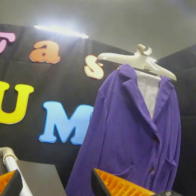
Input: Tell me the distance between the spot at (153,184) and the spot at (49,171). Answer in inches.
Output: 13.9 inches
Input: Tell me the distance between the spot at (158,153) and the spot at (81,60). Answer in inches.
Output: 36.2 inches
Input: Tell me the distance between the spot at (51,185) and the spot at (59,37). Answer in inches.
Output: 45.8 inches
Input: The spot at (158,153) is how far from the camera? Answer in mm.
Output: 438 millimetres from the camera.
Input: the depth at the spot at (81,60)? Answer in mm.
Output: It's 1109 millimetres away.
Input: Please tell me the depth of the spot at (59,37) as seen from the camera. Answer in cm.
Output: Approximately 109.2 centimetres.
